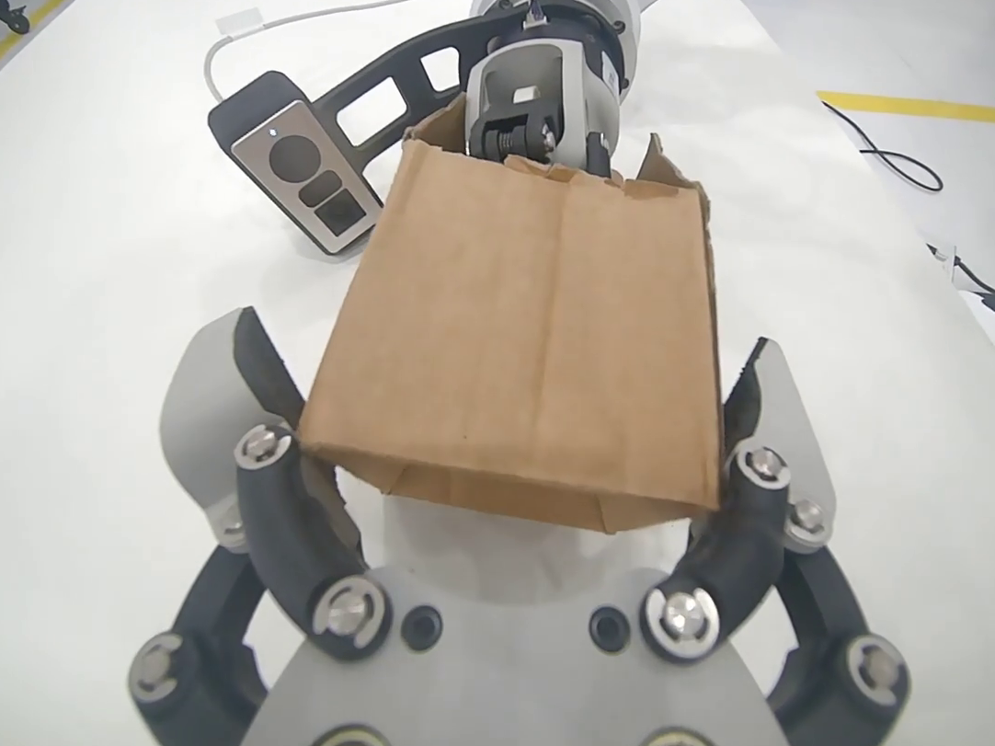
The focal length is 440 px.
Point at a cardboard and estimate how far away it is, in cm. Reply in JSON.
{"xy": [521, 352], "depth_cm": 9.2}
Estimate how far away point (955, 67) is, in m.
1.598
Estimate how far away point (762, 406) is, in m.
0.094
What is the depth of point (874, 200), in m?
0.262
